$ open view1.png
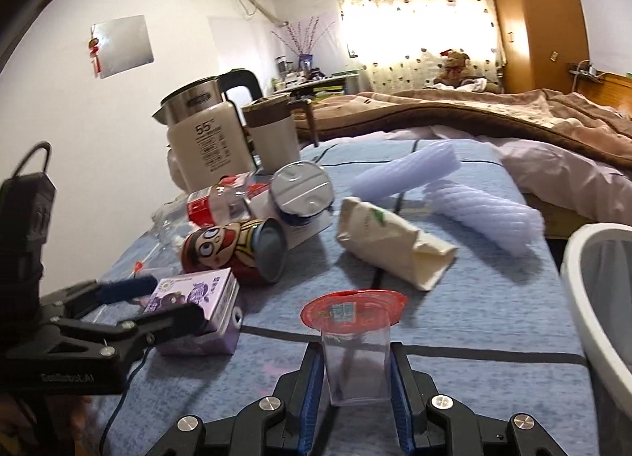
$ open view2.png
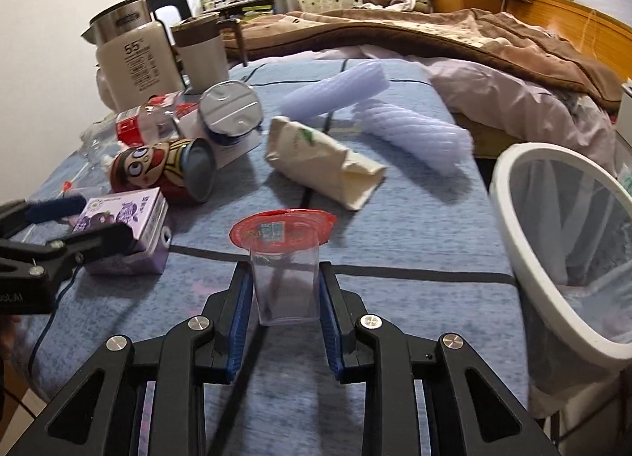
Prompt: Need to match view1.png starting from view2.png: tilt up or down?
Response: up

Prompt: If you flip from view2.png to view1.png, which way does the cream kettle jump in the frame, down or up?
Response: down

